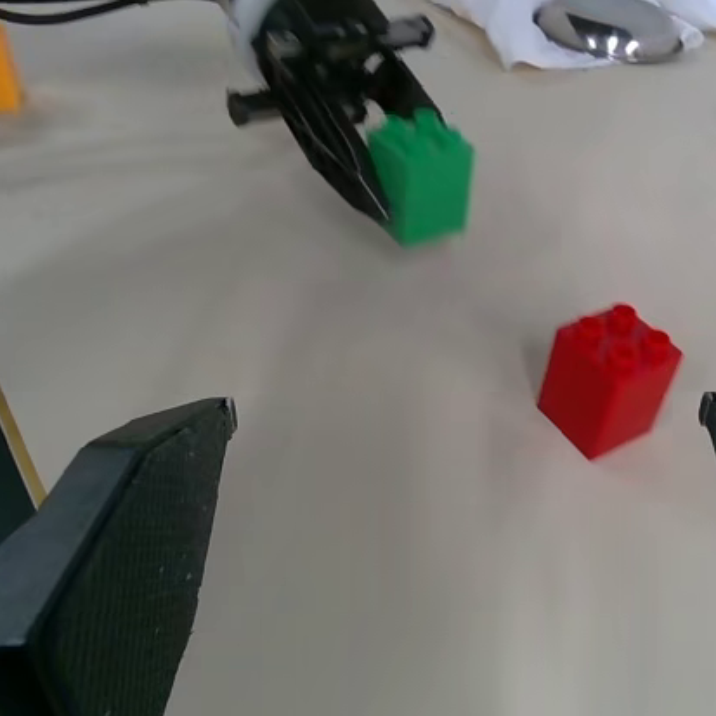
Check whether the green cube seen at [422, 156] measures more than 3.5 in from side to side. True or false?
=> false
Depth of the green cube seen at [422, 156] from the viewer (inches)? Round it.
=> about 11 in
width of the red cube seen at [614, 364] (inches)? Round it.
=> about 2 in
